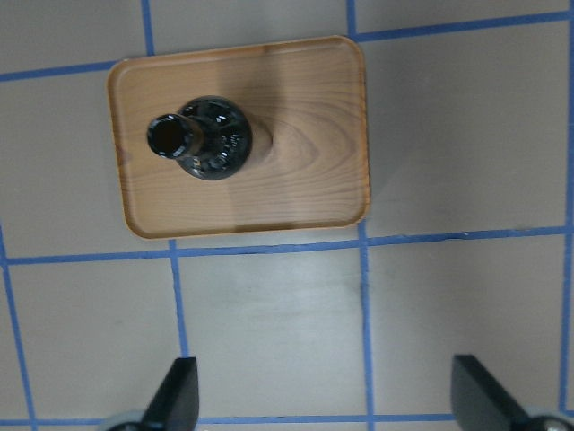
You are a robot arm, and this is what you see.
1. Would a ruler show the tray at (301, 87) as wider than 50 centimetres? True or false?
false
